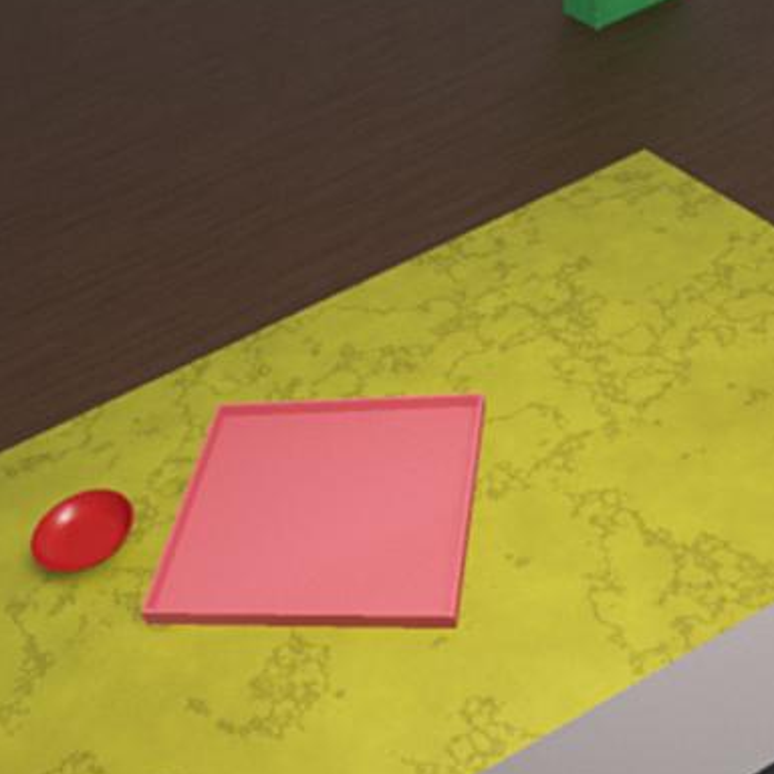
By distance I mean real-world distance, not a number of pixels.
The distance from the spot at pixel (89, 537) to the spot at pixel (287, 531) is 16.9 cm.
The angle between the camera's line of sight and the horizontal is 40°.
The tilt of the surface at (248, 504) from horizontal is 0°.
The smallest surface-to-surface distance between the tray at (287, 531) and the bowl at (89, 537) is 3.3 cm.
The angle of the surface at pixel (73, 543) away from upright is 89°.
